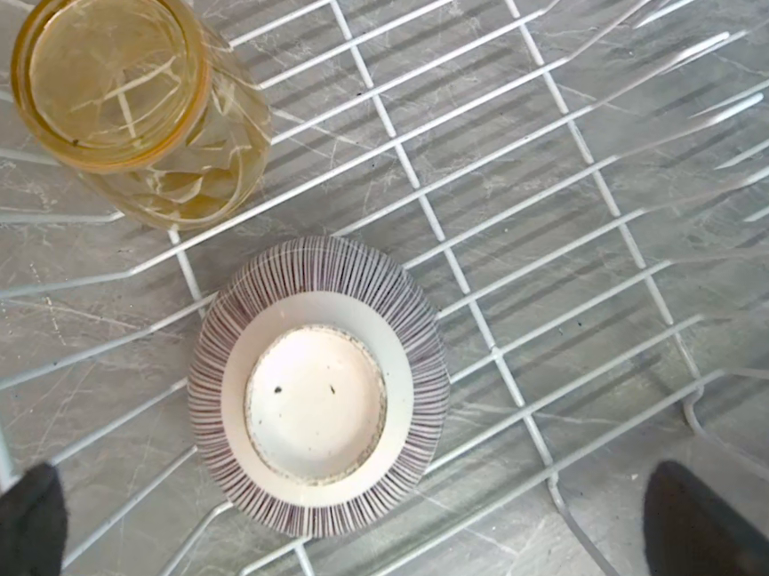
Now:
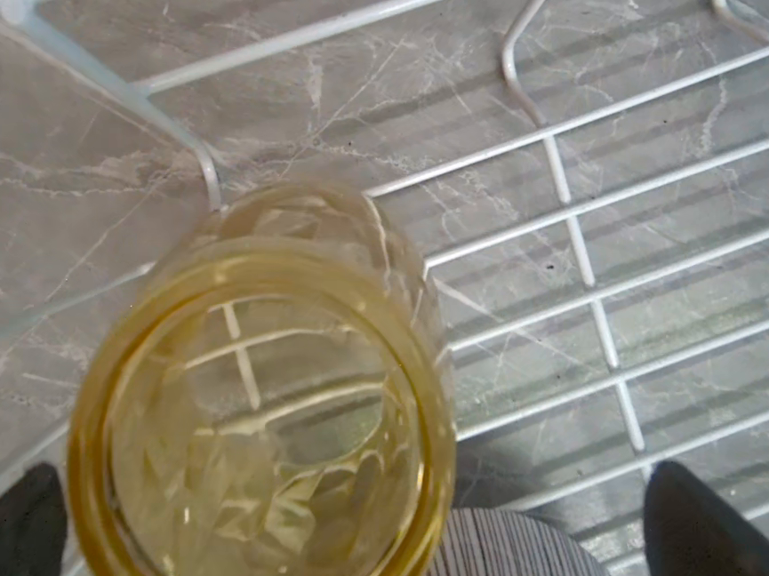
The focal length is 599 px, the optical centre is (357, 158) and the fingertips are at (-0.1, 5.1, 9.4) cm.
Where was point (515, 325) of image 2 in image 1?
[320, 119]
